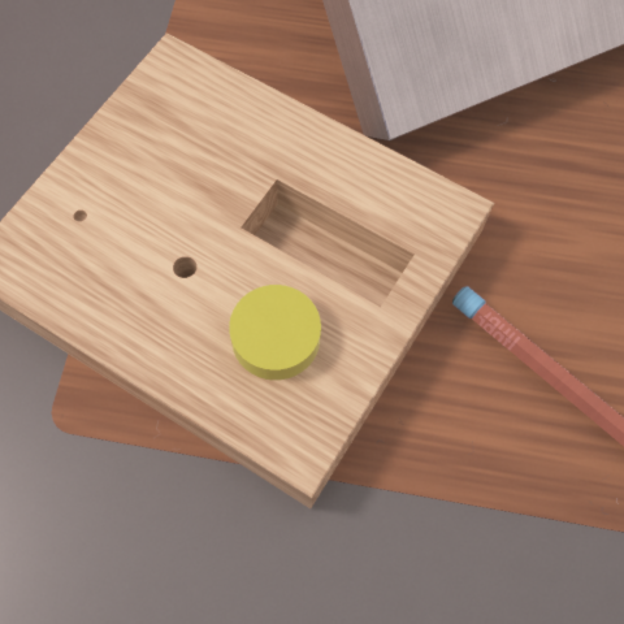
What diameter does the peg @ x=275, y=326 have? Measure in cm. 3.3 centimetres
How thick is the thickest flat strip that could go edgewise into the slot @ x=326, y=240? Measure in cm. 2.6 centimetres
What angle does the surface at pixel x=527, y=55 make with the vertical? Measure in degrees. 48°
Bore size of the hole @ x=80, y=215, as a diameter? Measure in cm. 0.5 centimetres
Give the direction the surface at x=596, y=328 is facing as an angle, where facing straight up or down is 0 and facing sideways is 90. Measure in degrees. 0°
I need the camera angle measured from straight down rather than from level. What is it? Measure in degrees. 23°
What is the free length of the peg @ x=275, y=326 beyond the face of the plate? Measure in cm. 1.2 centimetres
